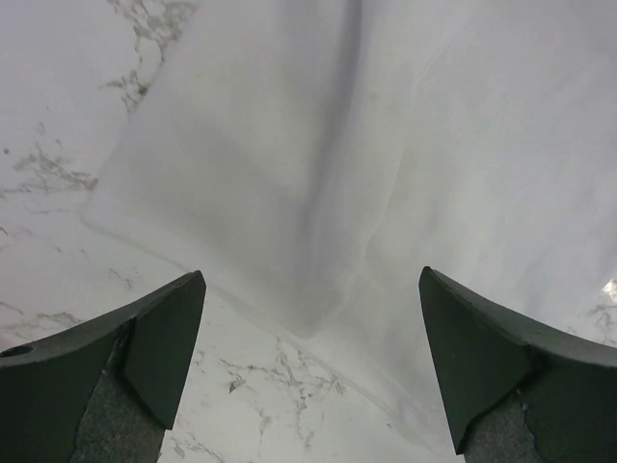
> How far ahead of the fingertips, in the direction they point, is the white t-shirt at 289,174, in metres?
0.085
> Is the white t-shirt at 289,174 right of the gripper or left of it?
left
